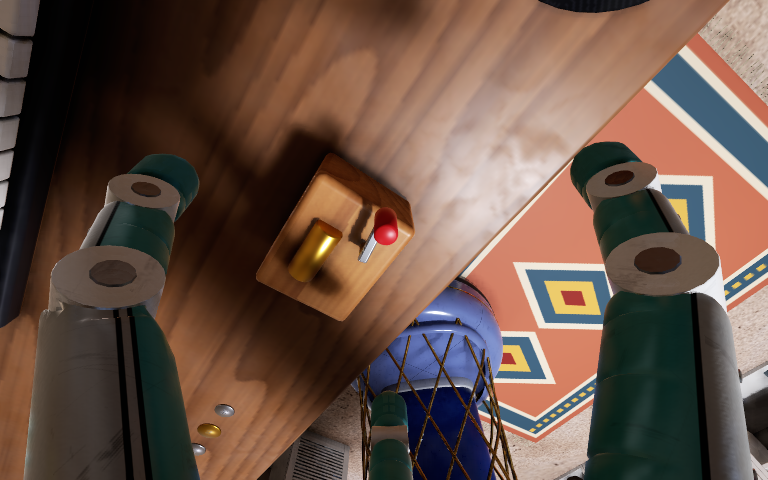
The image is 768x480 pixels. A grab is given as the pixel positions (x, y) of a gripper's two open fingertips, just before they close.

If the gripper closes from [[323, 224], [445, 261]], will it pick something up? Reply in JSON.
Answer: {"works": false, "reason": "finger_hits_object"}

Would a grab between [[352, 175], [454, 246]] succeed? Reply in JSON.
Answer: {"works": false, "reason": "finger_hits_object"}

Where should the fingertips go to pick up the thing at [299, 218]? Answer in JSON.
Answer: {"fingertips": [[275, 207], [389, 272]]}

